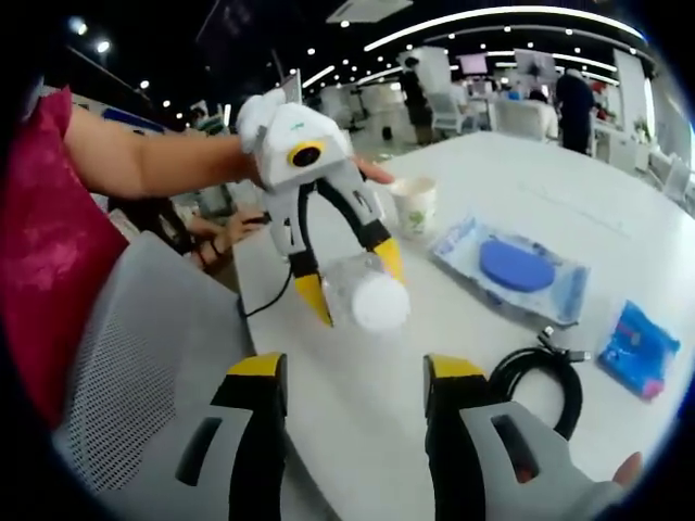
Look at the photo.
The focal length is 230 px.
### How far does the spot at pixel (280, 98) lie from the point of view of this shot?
About 15.2 cm from the camera.

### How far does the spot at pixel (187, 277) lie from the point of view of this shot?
About 26.0 cm from the camera.

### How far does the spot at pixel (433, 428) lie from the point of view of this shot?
About 6.6 cm from the camera.

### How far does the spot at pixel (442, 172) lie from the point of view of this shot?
About 55.2 cm from the camera.

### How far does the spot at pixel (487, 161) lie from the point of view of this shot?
About 55.9 cm from the camera.

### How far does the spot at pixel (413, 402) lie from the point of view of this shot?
About 16.5 cm from the camera.

